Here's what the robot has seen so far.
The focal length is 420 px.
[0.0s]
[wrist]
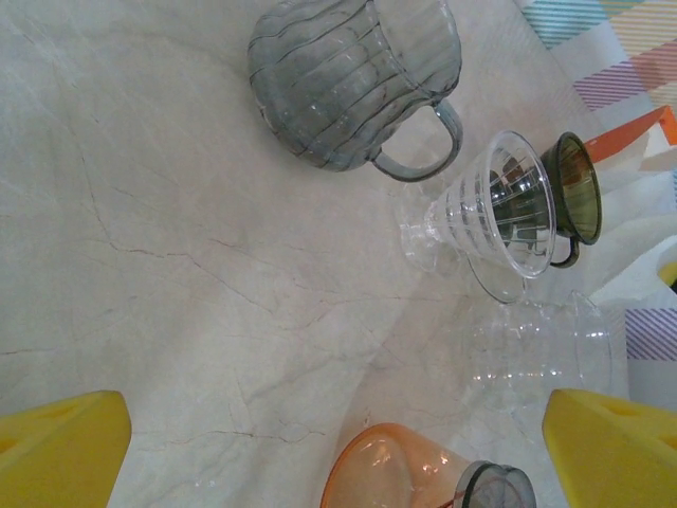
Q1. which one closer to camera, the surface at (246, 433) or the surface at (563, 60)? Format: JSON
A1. {"value": "surface at (246, 433)"}

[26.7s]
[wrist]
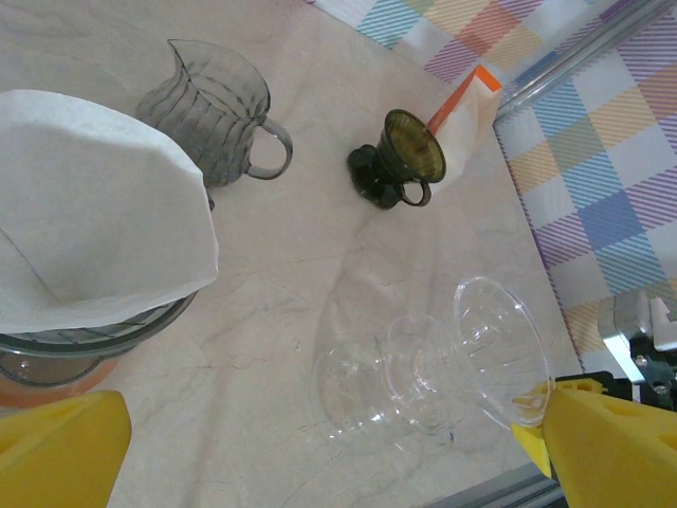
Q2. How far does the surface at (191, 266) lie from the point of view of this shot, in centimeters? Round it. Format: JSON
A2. {"value_cm": 17}

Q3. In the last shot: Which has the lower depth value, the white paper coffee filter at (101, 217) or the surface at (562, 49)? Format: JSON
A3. {"value": "white paper coffee filter at (101, 217)"}

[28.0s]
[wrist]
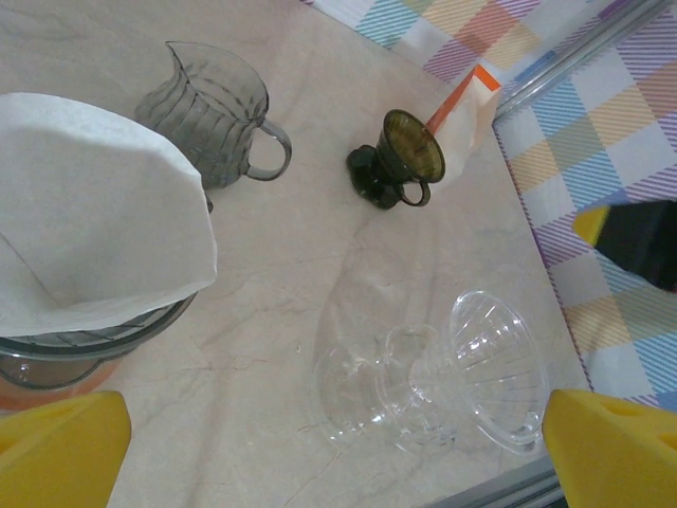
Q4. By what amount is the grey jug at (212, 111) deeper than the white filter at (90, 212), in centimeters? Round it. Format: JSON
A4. {"value_cm": 14}

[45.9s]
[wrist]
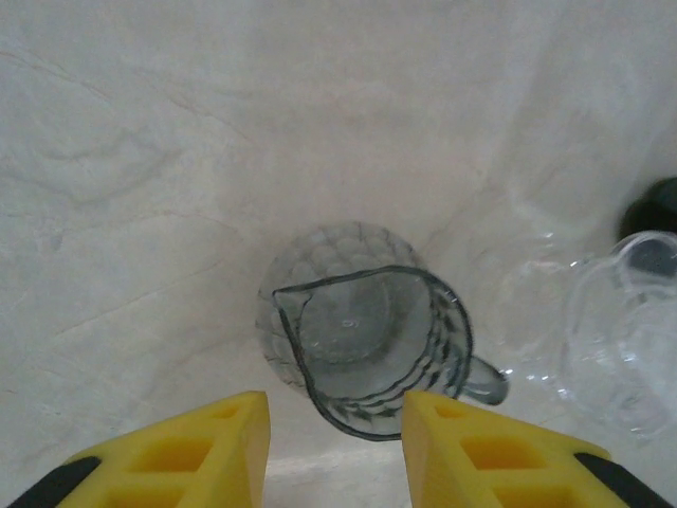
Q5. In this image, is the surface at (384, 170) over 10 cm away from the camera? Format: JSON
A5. {"value": true}

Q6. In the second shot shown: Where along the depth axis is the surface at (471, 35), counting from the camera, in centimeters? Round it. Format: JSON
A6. {"value_cm": 76}

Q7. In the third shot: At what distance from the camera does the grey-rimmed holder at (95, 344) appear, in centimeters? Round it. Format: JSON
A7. {"value_cm": 15}

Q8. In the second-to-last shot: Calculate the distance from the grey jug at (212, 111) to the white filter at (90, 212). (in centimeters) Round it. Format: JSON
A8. {"value_cm": 17}

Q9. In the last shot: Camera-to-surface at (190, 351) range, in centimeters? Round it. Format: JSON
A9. {"value_cm": 25}

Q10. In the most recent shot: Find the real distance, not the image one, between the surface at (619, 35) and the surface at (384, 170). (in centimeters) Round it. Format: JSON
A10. {"value_cm": 20}

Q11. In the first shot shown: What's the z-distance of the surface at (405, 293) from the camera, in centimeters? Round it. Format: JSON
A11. {"value_cm": 32}

